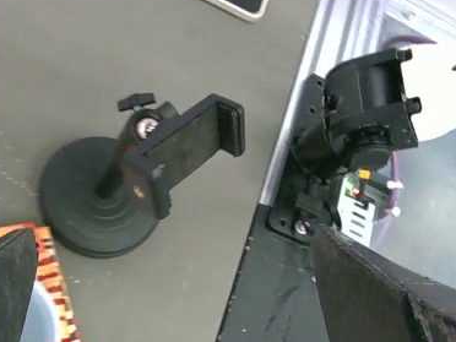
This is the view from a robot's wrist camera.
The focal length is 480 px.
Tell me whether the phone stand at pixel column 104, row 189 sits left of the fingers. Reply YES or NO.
YES
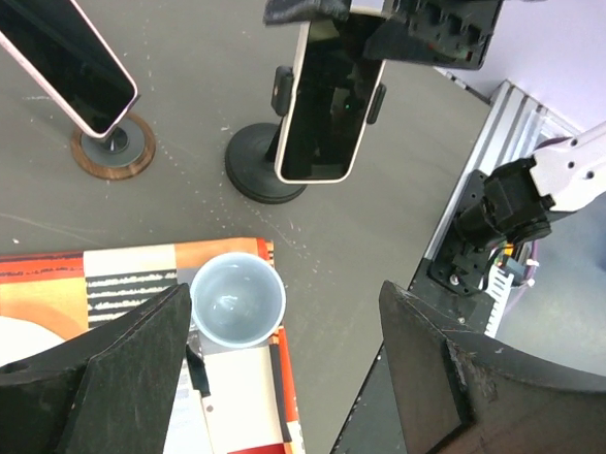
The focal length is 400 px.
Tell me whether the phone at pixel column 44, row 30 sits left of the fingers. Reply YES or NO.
YES
